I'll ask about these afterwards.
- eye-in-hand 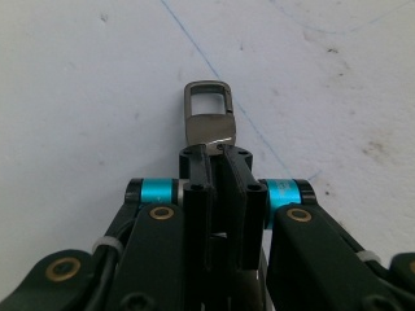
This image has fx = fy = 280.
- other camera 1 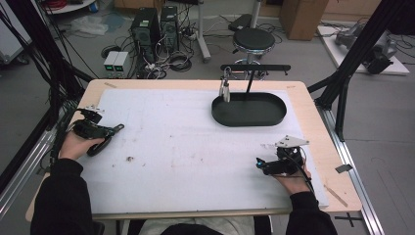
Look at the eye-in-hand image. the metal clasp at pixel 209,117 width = 17mm.
